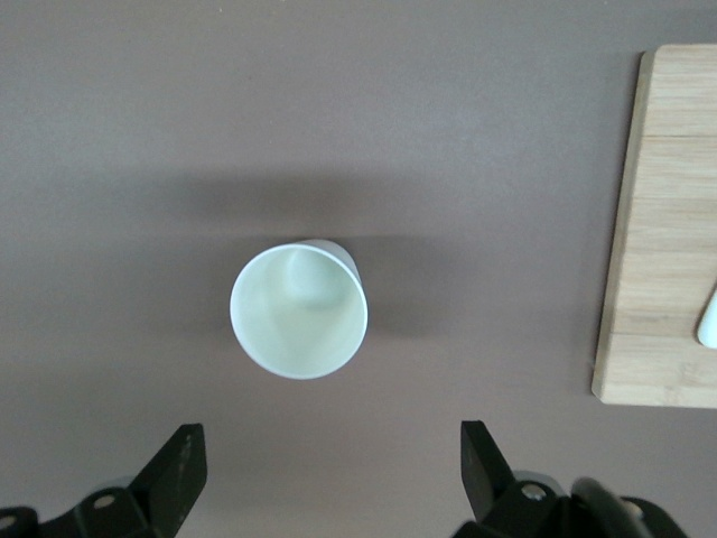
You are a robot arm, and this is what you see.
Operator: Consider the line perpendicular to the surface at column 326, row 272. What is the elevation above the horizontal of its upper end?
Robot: approximately 89 deg
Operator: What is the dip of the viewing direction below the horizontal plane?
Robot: approximately 77 deg
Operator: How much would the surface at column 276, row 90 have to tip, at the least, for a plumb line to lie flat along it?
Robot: approximately 90 deg
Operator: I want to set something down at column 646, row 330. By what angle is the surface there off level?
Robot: approximately 1 deg
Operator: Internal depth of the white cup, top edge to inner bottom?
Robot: approximately 7.9cm
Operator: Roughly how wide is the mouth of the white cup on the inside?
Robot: approximately 7.0cm
